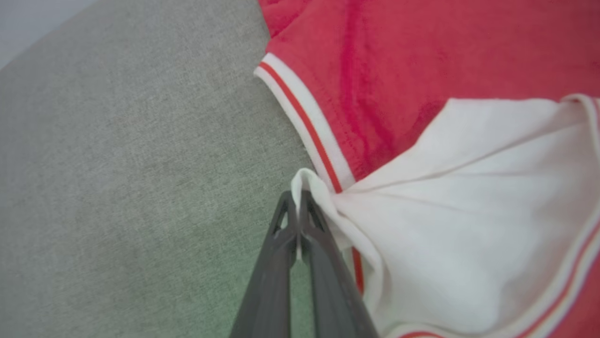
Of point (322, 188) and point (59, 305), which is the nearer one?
point (322, 188)

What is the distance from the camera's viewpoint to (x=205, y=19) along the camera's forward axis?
0.166 metres

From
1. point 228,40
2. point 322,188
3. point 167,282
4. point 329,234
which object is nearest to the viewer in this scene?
point 329,234

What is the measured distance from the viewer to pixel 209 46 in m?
0.158

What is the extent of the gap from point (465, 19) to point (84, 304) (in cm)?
27.3

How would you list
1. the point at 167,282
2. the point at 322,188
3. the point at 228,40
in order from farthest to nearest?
1. the point at 228,40
2. the point at 167,282
3. the point at 322,188

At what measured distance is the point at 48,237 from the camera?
0.147m

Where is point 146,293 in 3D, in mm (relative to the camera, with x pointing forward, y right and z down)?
(124, -84, 74)

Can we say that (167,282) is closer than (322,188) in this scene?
No

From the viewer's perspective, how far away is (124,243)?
13.3cm

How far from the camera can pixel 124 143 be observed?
0.150 metres

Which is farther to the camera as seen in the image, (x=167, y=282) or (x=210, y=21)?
(x=210, y=21)

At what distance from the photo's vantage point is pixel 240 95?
142 mm

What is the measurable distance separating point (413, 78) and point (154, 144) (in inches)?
6.17

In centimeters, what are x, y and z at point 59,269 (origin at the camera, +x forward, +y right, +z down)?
(13.9, -15.4, 7.0)

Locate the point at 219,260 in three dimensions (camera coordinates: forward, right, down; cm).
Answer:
(12.1, -4.2, 5.3)

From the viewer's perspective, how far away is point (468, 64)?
0.383 feet

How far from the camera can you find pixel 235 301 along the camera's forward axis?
116mm

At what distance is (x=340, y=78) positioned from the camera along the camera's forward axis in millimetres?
120

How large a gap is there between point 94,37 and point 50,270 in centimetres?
18.4

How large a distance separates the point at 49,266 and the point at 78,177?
6.1 centimetres

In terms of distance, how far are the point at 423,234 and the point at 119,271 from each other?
16.5cm

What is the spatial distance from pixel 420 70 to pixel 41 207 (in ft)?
0.854
